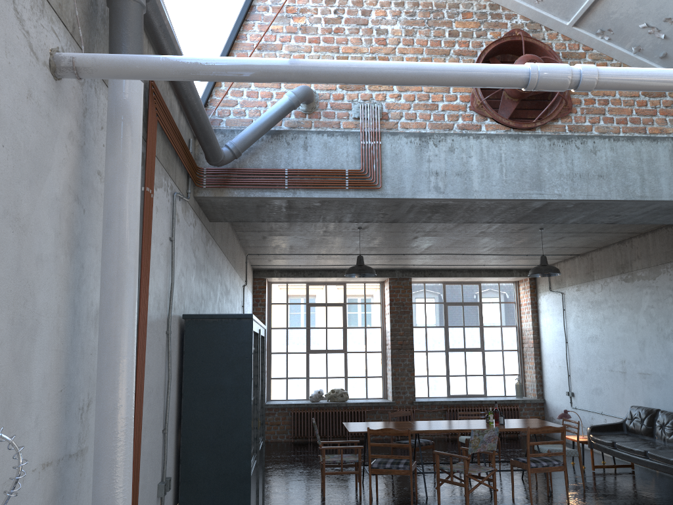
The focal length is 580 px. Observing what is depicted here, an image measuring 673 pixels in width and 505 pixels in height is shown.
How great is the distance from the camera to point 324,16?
5.95 m

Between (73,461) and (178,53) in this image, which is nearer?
(73,461)

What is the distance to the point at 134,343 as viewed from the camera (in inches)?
93.3

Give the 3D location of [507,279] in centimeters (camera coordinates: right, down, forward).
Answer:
(427, 68, 1453)

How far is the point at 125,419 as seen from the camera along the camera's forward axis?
2.29m

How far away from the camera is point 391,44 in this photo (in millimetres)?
5959

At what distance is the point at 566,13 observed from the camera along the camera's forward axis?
5.85 metres

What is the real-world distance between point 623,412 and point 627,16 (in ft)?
24.4

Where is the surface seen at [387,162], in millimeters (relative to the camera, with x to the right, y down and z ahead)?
(492, -867, 5631)

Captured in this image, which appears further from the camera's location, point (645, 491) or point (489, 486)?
point (645, 491)

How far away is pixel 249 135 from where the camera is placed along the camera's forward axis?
17.5 feet

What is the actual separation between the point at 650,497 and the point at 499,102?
5.72 meters

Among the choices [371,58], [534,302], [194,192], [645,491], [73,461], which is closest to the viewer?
[73,461]

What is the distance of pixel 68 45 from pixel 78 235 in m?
0.79

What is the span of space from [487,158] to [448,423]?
4696 mm

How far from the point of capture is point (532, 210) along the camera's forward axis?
612cm

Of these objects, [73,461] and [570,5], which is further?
[570,5]

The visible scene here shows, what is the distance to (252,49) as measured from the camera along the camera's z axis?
19.1 ft

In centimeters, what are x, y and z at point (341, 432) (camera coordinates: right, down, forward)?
(11, 404, 1304)

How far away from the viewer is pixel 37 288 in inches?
83.3

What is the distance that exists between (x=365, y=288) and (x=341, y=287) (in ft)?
2.01

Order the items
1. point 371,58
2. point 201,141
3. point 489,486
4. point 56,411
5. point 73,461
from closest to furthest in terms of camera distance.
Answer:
point 56,411
point 73,461
point 201,141
point 371,58
point 489,486

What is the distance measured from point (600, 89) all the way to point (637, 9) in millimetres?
3772
